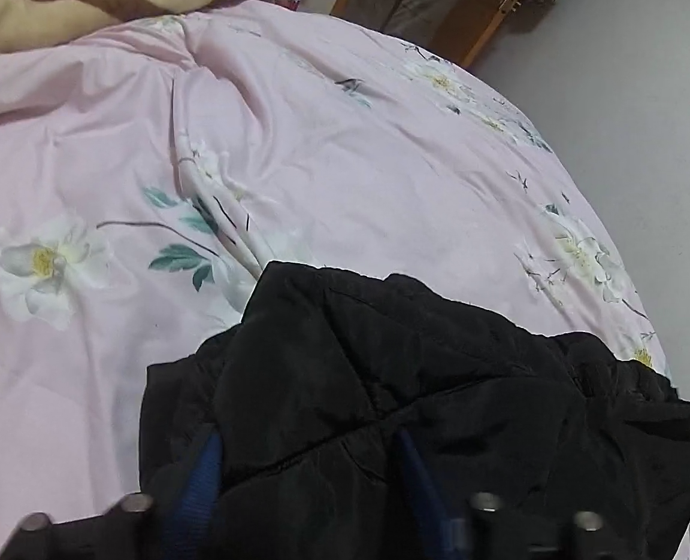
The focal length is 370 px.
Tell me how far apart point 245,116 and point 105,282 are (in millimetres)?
250

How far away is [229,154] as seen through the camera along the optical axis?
32.3 cm

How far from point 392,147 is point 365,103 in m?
0.107

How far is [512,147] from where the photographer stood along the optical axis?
67.3 centimetres

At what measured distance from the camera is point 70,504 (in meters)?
0.130

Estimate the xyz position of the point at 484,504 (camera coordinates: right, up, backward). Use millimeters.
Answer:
(32, -48, -66)

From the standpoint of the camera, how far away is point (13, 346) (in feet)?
0.511

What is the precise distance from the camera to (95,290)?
19.3 centimetres

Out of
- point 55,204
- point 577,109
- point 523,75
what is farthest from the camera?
point 523,75

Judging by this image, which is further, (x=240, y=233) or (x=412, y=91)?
(x=412, y=91)

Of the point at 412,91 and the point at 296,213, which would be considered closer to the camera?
the point at 296,213

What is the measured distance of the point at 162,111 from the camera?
12.44 inches

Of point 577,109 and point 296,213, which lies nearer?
point 296,213

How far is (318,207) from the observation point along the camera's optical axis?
13.25 inches

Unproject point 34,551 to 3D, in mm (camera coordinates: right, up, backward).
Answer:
(-64, -54, -39)

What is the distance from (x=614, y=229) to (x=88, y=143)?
160.1cm

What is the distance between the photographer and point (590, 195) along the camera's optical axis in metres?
1.305

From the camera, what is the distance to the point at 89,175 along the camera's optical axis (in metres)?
0.248

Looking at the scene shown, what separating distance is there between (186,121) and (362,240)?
21.0cm

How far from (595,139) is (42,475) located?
1.887m

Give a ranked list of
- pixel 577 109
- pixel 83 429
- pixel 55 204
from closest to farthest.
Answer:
pixel 83 429, pixel 55 204, pixel 577 109

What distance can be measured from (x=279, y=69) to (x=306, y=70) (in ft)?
0.147

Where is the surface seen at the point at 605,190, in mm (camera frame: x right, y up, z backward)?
(1090, 416, -1236)
